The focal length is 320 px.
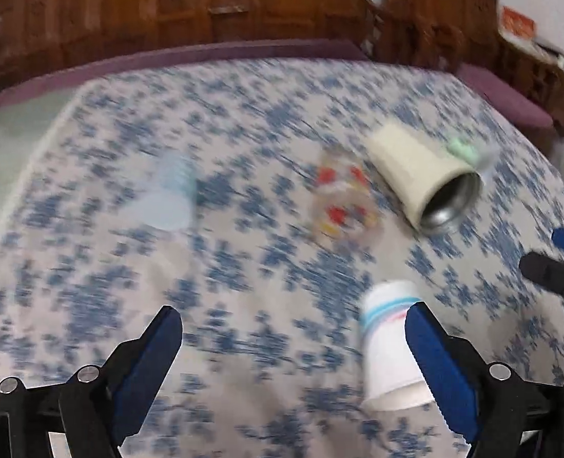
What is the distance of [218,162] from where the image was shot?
395 mm

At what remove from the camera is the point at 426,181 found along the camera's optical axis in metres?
0.28

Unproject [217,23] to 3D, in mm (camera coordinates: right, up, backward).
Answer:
(-277, 849, -1089)

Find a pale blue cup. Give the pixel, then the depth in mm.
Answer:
[169, 195], 287 mm

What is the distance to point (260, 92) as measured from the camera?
542 millimetres

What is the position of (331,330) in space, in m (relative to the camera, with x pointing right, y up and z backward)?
(0.041, -0.085, -0.253)

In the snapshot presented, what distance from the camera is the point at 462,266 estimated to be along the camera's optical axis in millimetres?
300

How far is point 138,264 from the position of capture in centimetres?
28.5

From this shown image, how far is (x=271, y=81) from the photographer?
0.58 m

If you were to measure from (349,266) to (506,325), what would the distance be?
18.0cm

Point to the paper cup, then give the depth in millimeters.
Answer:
(390,354), 190 millimeters

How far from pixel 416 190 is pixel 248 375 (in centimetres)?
22.6

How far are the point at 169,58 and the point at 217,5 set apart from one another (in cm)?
32.3

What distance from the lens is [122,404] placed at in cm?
6.4

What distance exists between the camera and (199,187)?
361 mm

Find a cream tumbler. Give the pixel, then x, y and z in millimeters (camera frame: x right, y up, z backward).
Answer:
(423, 180), at (137, 47, -281)

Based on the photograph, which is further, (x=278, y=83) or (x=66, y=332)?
(x=278, y=83)

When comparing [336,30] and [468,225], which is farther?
[336,30]

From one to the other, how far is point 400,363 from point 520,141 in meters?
0.62

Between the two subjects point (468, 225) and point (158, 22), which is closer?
point (468, 225)

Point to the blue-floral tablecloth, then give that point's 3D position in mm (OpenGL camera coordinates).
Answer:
(243, 264), at (-36, -34, -293)
